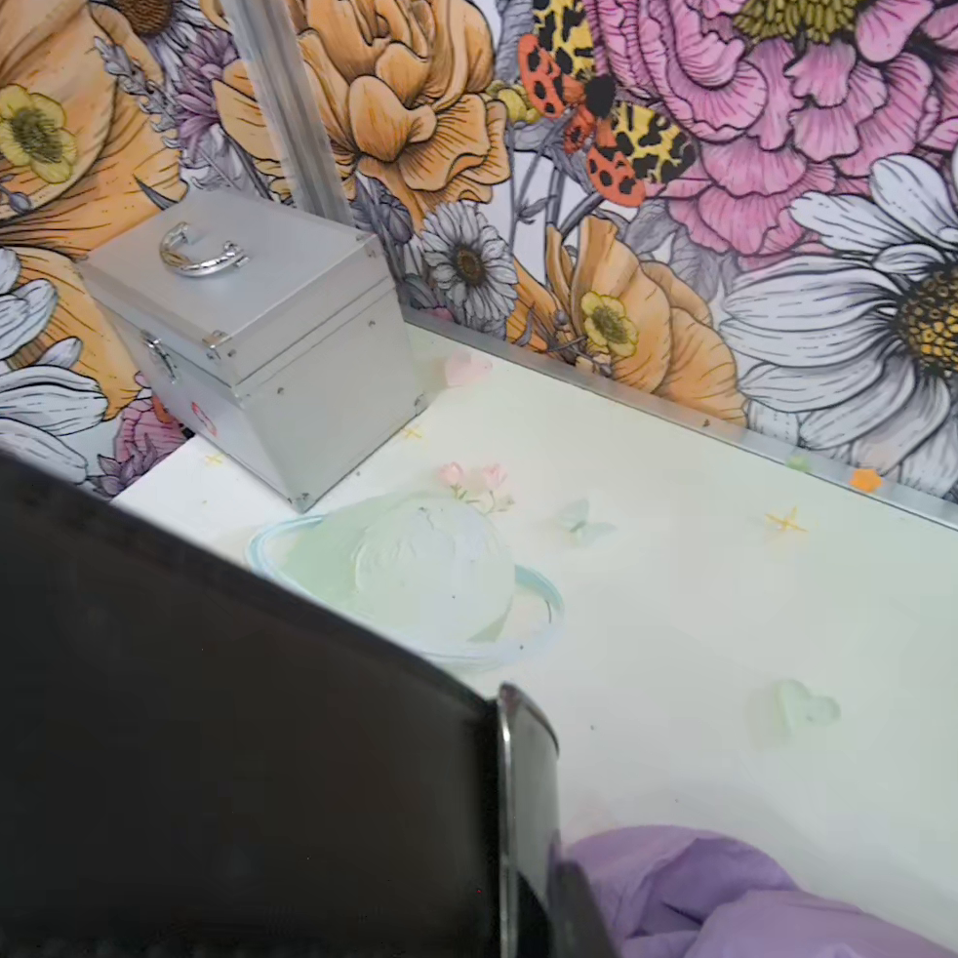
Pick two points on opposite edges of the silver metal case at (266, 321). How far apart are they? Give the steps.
True size: about 28.6 cm
Opposite edges: (188, 196), (357, 464)
Size in pixels = sqrt((357 - 188)^2 + (464 - 196)^2) = 317 px
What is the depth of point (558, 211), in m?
0.549
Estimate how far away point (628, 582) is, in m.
0.474
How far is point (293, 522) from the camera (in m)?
0.560
